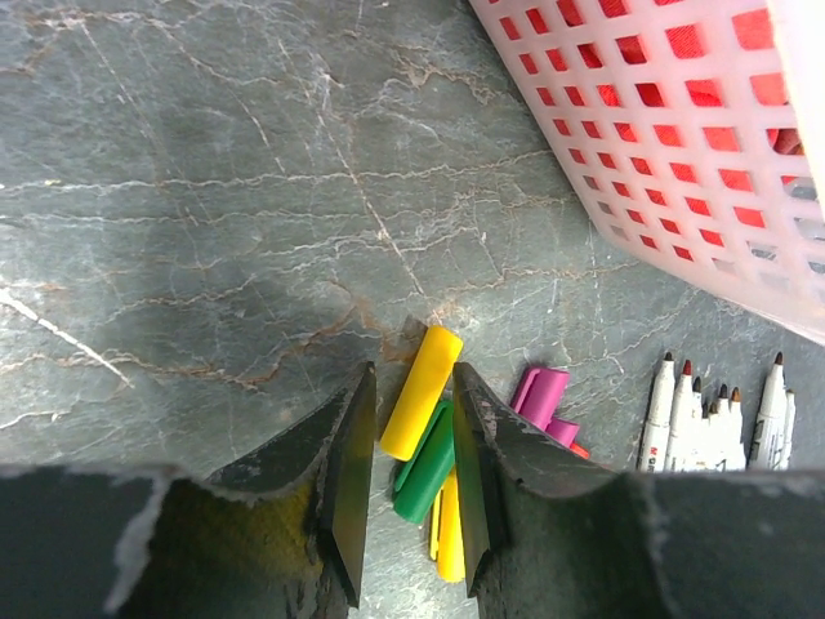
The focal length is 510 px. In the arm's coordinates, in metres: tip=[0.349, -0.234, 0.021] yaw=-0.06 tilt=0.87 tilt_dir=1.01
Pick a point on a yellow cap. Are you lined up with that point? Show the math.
Yellow cap: at (422, 374)
Going straight down, the gripper lands at: (404, 370)
Error right in the picture ≈ 0.005 m
Error up in the picture ≈ -0.001 m
Picture right, in the arm's axes = (cos(yaw), sin(yaw)) = (cos(-0.06), sin(-0.06)) = (0.998, -0.060)
Picture up, in the arm's axes = (-sin(yaw), cos(yaw)) = (0.060, 0.998)
Move = error right × picture right + error up × picture up = 0.005 × (0.998, -0.060) + (-0.001) × (0.060, 0.998) = (0.005, -0.001) m
Goal = tip + move = (0.349, -0.234) + (0.005, -0.001) = (0.354, -0.235) m
Length of the move = √(0.005² + (-0.001)²) = 0.005 m
Lined up (within 0.02 m)? 0.005 < 0.02, so yes
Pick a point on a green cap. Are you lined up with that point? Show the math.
Green cap: at (426, 462)
Going straight down, the gripper lands at: (404, 370)
Error right in the picture ≈ 0.007 m
Error up in the picture ≈ -0.031 m
Picture right, in the arm's axes = (cos(yaw), sin(yaw)) = (cos(-0.06), sin(-0.06)) = (0.998, -0.060)
Picture up, in the arm's axes = (-sin(yaw), cos(yaw)) = (0.060, 0.998)
Move = error right × picture right + error up × picture up = 0.007 × (0.998, -0.060) + (-0.031) × (0.060, 0.998) = (0.005, -0.031) m
Goal = tip + move = (0.349, -0.234) + (0.005, -0.031) = (0.354, -0.265) m
Length of the move = √(0.005² + (-0.031)²) = 0.031 m
Lined up (within 0.02 m)? 0.031 ≥ 0.02, so no
